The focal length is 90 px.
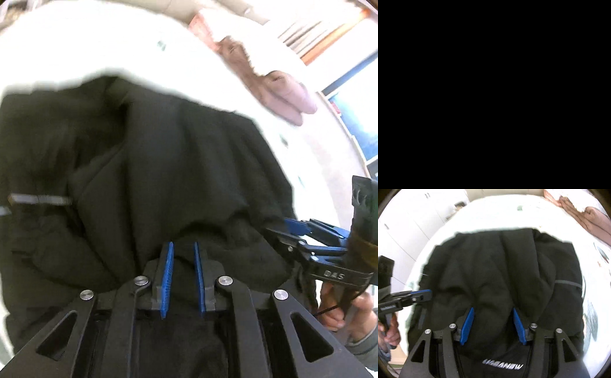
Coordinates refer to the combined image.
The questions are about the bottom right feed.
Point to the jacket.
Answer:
[501, 270]

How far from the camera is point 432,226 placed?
0.955m

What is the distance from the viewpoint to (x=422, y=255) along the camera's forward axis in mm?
408

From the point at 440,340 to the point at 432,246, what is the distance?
0.572 m

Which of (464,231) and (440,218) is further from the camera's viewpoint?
(440,218)

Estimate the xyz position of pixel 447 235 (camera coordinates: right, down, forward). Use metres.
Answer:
(-0.276, -0.300, 0.419)

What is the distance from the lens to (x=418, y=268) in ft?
1.178

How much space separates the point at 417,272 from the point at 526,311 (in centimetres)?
51.9

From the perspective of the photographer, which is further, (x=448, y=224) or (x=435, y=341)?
(x=448, y=224)

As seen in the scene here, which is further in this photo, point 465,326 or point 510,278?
point 510,278

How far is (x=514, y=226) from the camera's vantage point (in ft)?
1.019

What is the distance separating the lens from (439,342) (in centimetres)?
6.3

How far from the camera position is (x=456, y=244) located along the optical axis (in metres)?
0.170

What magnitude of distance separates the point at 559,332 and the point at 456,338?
0.319ft

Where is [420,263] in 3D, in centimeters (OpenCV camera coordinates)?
(-42.2, -12.4, 37.3)

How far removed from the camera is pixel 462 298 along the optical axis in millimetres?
137

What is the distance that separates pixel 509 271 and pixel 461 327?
0.337 feet

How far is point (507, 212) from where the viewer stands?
406 mm
